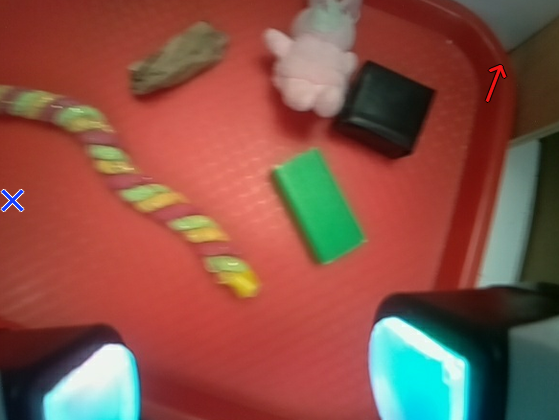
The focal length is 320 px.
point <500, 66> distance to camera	8 inches
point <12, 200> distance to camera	7 inches
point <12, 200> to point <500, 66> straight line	12 inches
